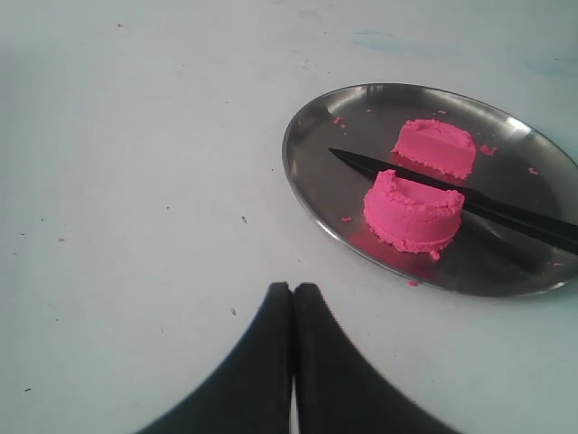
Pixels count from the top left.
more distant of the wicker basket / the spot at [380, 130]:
not in this picture
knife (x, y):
[469, 201]
